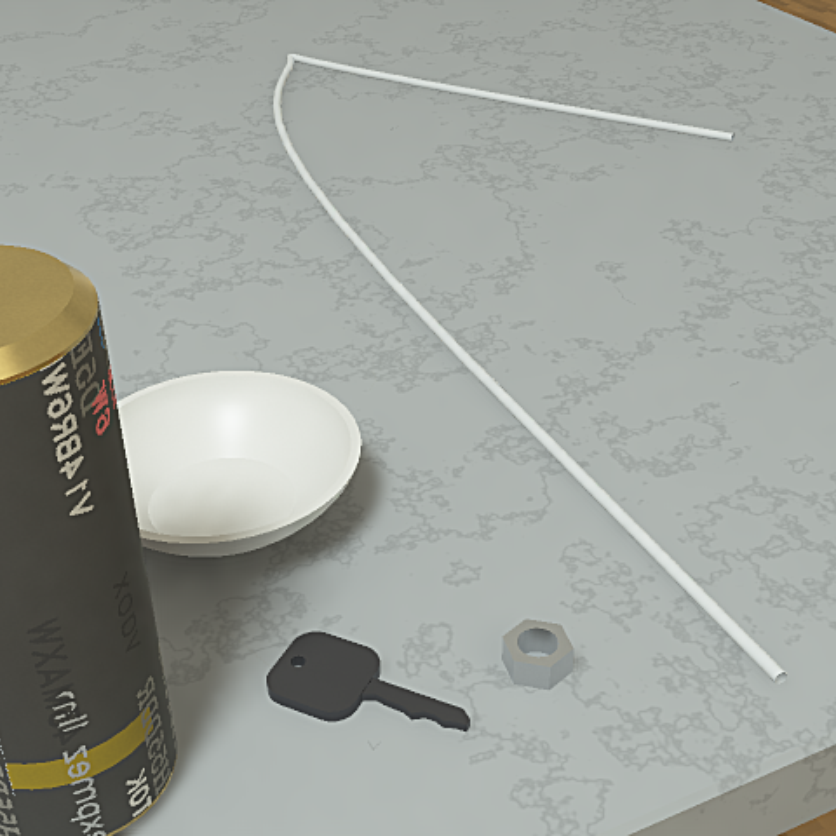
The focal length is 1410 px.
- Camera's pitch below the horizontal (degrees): 35 deg
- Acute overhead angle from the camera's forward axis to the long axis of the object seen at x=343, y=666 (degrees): 63 deg
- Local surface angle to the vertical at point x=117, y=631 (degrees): 0 deg
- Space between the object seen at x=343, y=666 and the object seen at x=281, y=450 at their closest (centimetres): 3 cm
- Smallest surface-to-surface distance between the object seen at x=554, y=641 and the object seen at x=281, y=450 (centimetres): 6 cm
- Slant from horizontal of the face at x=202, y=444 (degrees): 38 deg
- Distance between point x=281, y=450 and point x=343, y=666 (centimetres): 9 cm
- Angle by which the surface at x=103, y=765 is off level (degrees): 90 deg
